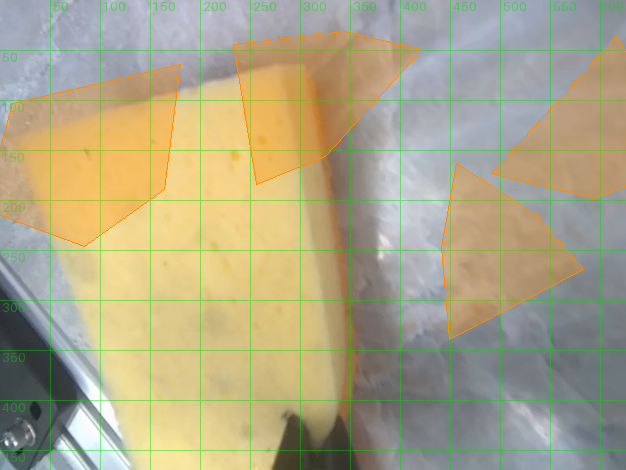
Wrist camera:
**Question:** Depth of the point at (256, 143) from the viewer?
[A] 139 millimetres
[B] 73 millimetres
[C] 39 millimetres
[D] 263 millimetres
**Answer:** [B] 73 millimetres

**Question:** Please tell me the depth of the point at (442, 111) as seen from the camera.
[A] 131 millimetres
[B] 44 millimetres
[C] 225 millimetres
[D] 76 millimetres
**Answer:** [D] 76 millimetres

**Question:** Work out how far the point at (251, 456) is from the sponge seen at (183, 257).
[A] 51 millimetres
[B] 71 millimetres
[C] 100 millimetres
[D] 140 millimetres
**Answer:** [A] 51 millimetres

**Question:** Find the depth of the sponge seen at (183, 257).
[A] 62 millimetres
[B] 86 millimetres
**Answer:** [B] 86 millimetres

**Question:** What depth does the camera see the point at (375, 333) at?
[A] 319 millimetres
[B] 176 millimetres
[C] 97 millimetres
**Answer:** [C] 97 millimetres

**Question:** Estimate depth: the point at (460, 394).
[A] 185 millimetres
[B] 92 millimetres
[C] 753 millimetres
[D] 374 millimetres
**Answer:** [B] 92 millimetres

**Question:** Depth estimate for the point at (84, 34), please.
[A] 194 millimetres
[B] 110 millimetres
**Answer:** [B] 110 millimetres

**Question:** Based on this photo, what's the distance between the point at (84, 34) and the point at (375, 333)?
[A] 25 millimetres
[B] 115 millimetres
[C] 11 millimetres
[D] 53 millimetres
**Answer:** [B] 115 millimetres

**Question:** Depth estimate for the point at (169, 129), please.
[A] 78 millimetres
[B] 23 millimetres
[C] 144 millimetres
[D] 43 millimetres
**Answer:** [A] 78 millimetres

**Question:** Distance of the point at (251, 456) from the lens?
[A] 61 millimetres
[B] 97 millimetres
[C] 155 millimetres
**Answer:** [B] 97 millimetres

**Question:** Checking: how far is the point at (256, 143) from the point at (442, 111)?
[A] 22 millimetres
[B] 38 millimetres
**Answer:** [B] 38 millimetres

